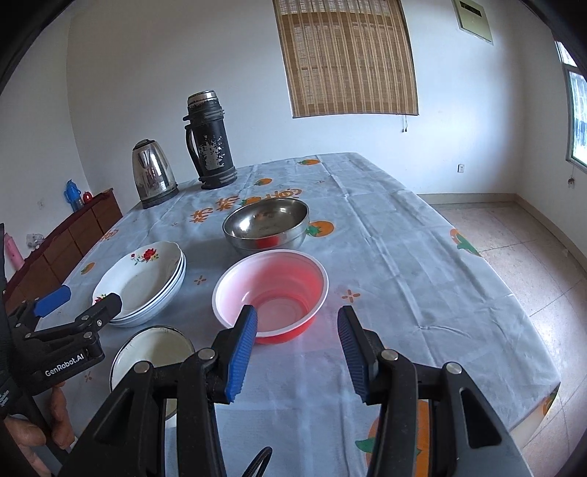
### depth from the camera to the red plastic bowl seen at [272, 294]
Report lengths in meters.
0.270

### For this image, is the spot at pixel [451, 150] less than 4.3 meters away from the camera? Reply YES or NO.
YES.

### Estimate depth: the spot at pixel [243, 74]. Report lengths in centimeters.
140.8

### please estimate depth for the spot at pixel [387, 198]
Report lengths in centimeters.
46.1

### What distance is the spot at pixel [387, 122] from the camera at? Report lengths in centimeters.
167.6

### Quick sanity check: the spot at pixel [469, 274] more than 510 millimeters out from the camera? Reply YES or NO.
NO.

